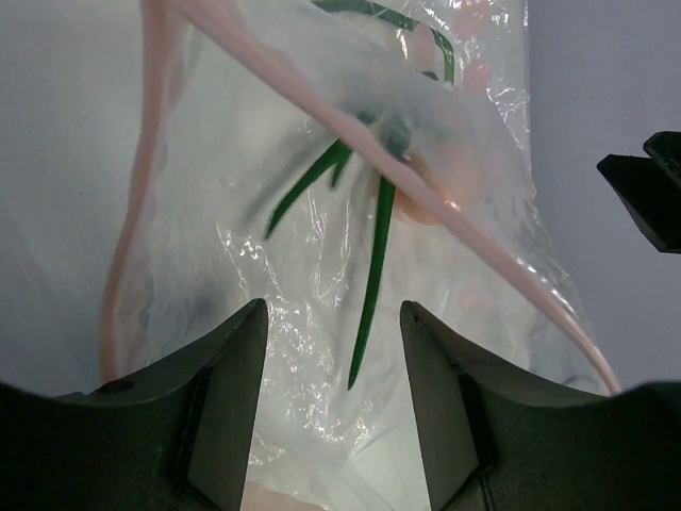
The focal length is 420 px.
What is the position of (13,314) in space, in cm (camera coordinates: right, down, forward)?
(-8.0, 1.4, 10.0)

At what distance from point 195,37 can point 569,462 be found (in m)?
0.153

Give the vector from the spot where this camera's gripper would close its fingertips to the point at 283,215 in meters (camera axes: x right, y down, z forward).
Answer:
(-0.022, -0.037, 0.024)

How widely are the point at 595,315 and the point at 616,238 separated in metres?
0.137

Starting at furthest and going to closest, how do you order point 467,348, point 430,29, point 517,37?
point 517,37 > point 430,29 > point 467,348

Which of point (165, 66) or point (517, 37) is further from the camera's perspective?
point (517, 37)

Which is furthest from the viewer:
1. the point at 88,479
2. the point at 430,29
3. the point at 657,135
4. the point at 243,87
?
the point at 430,29

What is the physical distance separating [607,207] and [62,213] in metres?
0.693

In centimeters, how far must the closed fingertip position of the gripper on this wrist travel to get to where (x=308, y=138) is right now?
7.9

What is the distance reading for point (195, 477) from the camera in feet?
0.246

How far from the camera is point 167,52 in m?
0.131

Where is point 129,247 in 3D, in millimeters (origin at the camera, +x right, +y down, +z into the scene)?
(-64, -4, 123)

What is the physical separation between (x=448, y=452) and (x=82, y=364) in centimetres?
9.9

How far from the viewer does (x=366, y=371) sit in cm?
23.3

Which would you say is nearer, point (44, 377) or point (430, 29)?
point (44, 377)

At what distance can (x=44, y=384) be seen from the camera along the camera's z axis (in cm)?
10.6

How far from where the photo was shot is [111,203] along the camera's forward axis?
119 millimetres

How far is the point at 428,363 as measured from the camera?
0.110 metres

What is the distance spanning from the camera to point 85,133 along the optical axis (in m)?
0.113

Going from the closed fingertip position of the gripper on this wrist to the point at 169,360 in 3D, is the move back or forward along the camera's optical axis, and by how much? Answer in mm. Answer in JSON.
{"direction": "back", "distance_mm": 59}

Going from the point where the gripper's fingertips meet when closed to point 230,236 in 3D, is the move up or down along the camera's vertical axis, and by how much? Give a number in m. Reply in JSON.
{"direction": "up", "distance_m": 0.027}

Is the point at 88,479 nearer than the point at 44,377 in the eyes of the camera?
Yes

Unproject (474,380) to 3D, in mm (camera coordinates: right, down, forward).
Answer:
(25, 23, 79)

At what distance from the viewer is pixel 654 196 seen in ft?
0.978

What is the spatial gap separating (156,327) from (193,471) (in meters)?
0.066

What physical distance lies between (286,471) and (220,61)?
0.168 meters

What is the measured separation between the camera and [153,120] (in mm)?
128
